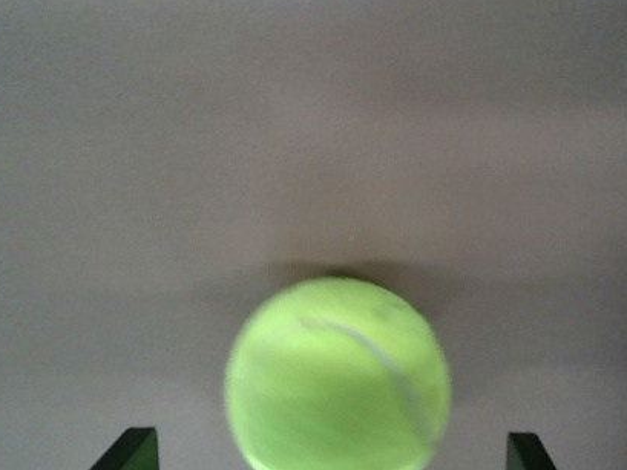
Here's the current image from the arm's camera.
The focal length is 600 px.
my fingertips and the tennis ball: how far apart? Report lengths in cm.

1.4 centimeters

